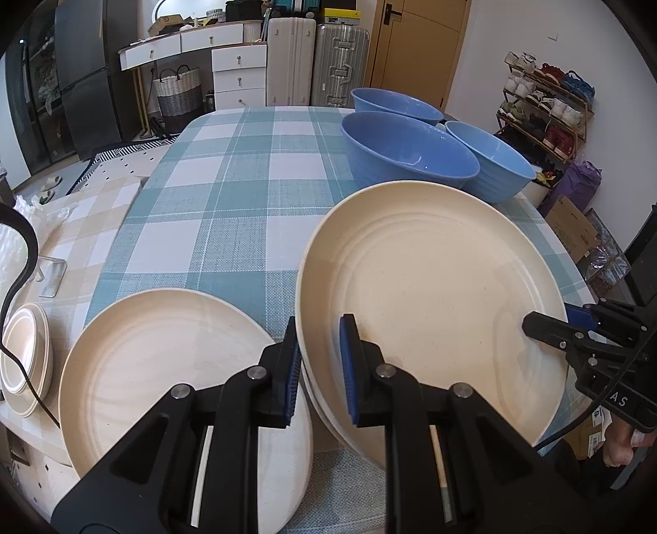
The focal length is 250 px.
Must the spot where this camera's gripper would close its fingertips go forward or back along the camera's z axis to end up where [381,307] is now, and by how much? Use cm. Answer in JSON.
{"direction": "forward", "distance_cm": 2.9}

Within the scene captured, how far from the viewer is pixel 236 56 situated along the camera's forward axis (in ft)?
5.343

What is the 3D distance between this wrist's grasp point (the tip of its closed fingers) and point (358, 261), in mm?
59

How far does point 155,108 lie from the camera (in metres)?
2.038

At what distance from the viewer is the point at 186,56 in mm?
1638

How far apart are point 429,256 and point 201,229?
265mm

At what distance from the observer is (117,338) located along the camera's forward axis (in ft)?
0.539

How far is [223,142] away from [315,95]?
206.1 centimetres

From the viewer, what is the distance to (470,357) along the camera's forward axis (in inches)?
5.59

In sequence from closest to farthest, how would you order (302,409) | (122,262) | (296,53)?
(302,409) < (122,262) < (296,53)

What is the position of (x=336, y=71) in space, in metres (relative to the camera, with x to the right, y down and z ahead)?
(0.158, -1.667, 1.888)

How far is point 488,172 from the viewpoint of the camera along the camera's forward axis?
0.325 m

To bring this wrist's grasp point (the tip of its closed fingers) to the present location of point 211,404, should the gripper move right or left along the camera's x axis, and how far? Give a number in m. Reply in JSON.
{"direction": "left", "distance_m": 0.034}

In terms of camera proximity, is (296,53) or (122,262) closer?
(122,262)

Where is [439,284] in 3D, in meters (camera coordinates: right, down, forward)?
(0.094, 0.028, 0.176)

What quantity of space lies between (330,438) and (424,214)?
0.681 feet

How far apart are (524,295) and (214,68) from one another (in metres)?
2.546

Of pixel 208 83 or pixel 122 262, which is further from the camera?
pixel 208 83

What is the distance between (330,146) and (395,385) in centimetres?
48.4

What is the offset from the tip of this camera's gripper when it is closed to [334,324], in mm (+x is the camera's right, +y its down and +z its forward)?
(9, 10, 12)

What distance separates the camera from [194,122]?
55.3cm

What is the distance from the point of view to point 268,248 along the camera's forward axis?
28.0cm

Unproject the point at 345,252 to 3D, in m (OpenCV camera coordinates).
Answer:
(0.018, 0.002, 0.172)

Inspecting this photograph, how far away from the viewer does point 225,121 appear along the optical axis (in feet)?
1.805

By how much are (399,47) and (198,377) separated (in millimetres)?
3416

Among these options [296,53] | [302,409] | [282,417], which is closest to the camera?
[282,417]
